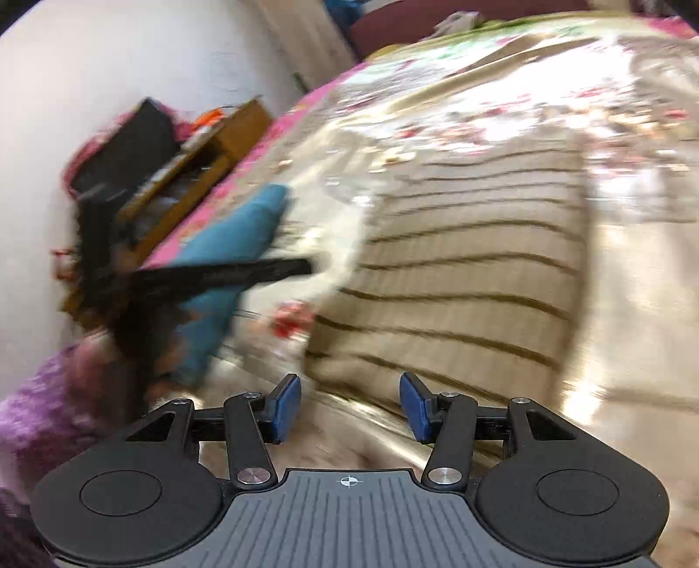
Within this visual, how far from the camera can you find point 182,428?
0.069 meters

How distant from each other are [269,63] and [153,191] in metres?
1.516

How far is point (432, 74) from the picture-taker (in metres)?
0.633

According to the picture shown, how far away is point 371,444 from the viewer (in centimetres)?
18.4

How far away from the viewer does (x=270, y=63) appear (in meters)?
1.884

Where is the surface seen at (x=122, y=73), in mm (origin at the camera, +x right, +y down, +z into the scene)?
(-1317, -1323, 1162)

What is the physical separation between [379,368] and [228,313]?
0.246m

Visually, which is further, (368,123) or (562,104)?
(368,123)

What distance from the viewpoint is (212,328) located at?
0.356m

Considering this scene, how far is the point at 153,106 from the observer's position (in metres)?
1.279

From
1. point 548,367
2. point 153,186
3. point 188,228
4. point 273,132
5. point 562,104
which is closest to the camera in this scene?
point 548,367

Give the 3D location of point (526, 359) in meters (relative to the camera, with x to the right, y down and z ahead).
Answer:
(0.087, 0.028, 0.142)

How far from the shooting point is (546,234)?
0.161m

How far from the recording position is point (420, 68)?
713mm

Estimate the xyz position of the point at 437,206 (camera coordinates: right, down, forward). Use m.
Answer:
(0.067, -0.075, 0.240)

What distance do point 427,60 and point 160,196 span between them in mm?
1162

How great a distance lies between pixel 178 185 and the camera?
1234 mm

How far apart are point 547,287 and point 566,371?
0.155ft

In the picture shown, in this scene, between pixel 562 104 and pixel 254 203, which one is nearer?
pixel 562 104

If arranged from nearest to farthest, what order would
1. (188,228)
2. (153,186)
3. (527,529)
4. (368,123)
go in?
(527,529)
(368,123)
(188,228)
(153,186)

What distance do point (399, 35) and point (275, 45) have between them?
0.959 metres

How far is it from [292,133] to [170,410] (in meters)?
0.919
